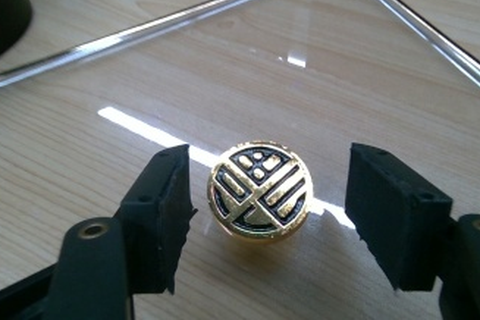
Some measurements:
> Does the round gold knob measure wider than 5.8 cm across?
No
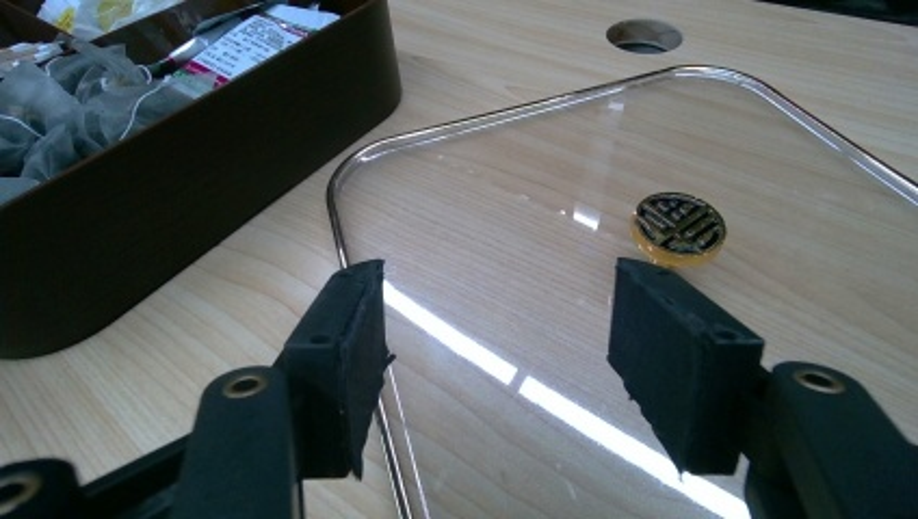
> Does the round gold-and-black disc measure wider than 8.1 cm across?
No
